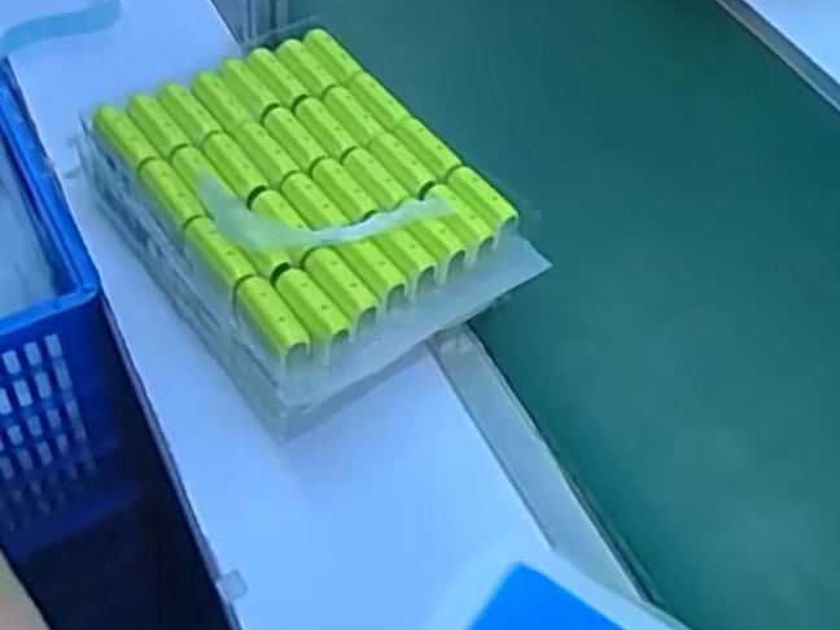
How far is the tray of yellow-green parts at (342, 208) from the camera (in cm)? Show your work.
Opposite edges: (134, 93), (340, 405)
Actual size ≈ 35.1 cm
Size in pixels = √((340 − 134)² + (405 − 93)²) = 374 px
Focal length ≈ 970 px
Depth = focal length × actual size / size in pixels = 970 × 35.1 / 374 = 91.0 cm
